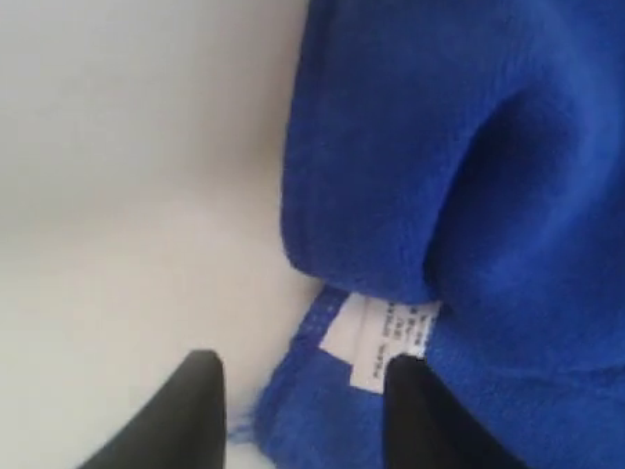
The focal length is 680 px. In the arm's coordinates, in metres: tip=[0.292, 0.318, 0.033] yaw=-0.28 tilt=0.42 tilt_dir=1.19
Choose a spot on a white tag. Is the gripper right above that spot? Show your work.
White tag: at (371, 329)
Spot straight below the gripper: (293, 383)
Error right in the picture ~ 0.016 m
Error up in the picture ~ 0.012 m
Picture right, in the arm's axes = (cos(yaw), sin(yaw)) = (cos(-0.28), sin(-0.28)) = (0.961, -0.276)
Picture up, in the arm's axes = (-sin(yaw), cos(yaw)) = (0.276, 0.961)
Move = error right * picture right + error up * picture up = 0.016 * (0.961, -0.276) + 0.012 * (0.276, 0.961) = (0.019, 0.007) m
New position = tip + move = (0.292, 0.318) + (0.019, 0.007) = (0.311, 0.325) m
Length of the move = sqrt(0.019**2 + 0.007**2) = 0.02025 m
Lined up (within 0.02 m)? 0.02025 >= 0.02, so no
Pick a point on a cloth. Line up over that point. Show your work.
Cloth: at (519, 129)
Spot straight below the gripper: (293, 383)
Error right in the picture ~ 0.046 m
Error up in the picture ~ 0.055 m
Picture right, in the arm's axes = (cos(yaw), sin(yaw)) = (cos(-0.28), sin(-0.28)) = (0.961, -0.276)
Picture up, in the arm's axes = (-sin(yaw), cos(yaw)) = (0.276, 0.961)
Move = error right * picture right + error up * picture up = 0.046 * (0.961, -0.276) + 0.055 * (0.276, 0.961) = (0.059, 0.040) m
New position = tip + move = (0.292, 0.318) + (0.059, 0.040) = (0.351, 0.358) m
Length of the move = sqrt(0.059**2 + 0.040**2) = 0.071 m
Lined up before the move (within 0.02 m)? 0.071 >= 0.02, so no
